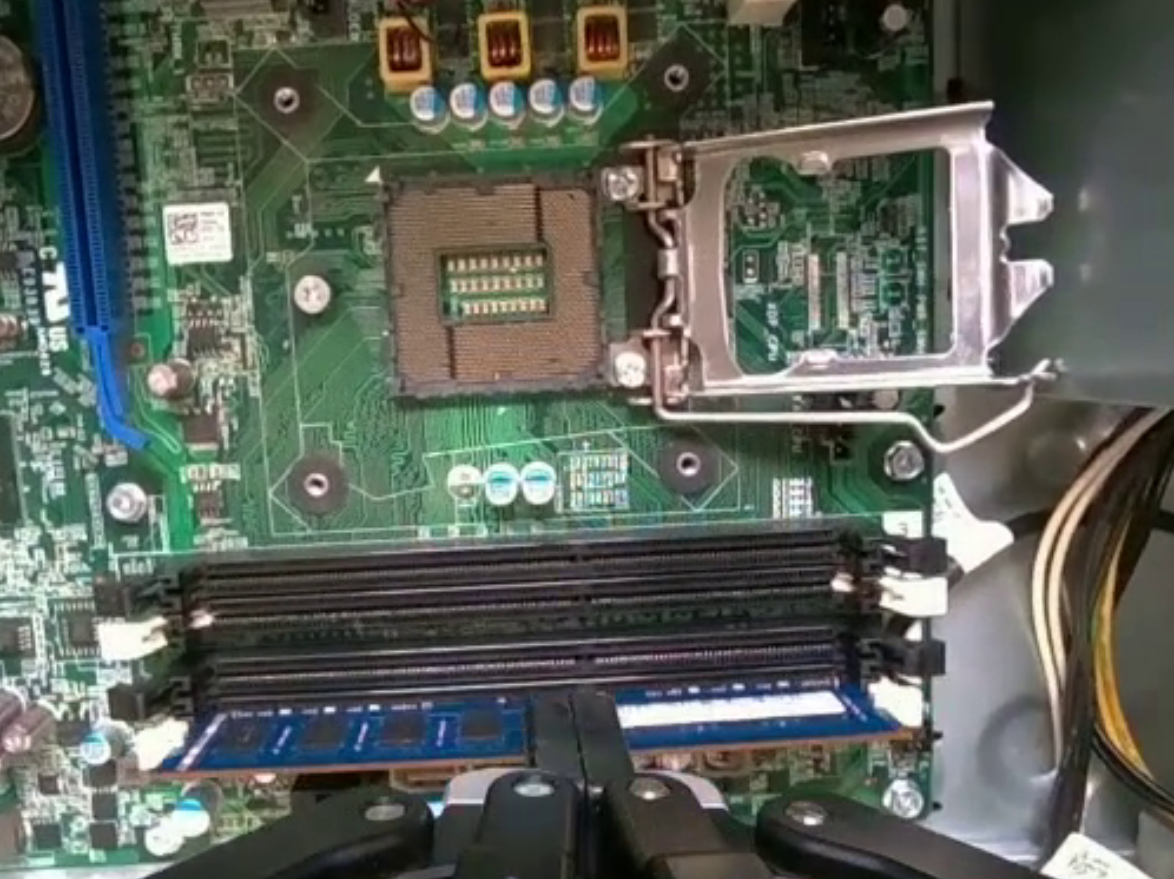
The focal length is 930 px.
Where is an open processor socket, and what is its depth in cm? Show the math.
Position in the image: (496, 283)
Edges: (489, 180), (499, 390)
Apparent size = √((499 - 489)² + (390 - 180)²) = 210 px
Real size ≈ 4.0 cm
Distance from the camera = focal length × real size / apparent size = 930 × 4.0 / 210 = 17.7 cm
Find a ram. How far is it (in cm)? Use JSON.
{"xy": [453, 731], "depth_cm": 17.5}
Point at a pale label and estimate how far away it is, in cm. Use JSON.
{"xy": [739, 708], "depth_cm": 17.6}
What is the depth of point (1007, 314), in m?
0.157
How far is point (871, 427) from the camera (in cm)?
18.5
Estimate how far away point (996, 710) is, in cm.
20.3
